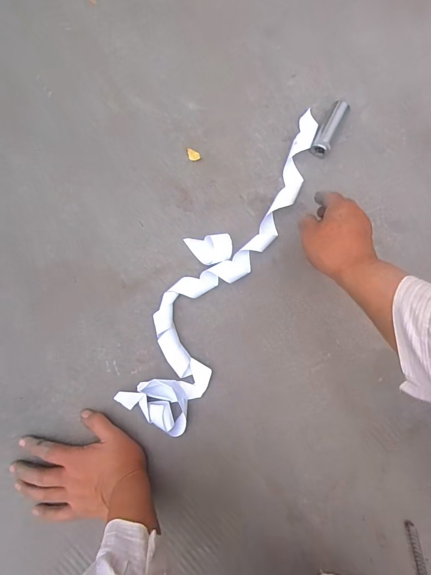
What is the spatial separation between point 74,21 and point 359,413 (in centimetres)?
70.3

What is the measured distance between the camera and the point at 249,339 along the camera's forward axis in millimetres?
473

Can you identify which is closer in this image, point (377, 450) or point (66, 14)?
point (377, 450)

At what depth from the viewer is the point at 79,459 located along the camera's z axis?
42.1cm

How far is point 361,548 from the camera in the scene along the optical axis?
45.1cm

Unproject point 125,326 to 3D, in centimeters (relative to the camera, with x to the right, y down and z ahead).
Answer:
(-12.1, 5.2, 46.7)

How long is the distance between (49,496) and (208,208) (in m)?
0.42

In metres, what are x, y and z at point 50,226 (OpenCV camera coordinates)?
(-0.234, -0.087, 0.489)

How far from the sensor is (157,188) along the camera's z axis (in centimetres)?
49.1

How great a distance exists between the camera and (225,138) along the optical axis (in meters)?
0.50

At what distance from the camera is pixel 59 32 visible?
51.5cm

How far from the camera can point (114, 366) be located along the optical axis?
46.1 centimetres

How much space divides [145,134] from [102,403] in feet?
1.25

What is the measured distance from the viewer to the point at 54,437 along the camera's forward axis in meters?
0.44

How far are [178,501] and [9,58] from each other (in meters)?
0.67

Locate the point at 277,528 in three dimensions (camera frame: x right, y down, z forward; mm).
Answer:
(82, 316, 452)

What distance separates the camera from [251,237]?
477 millimetres

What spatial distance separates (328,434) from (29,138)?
0.59 metres

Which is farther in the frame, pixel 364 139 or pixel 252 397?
pixel 364 139

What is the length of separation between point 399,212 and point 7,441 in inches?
24.31

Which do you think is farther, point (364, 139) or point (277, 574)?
point (364, 139)
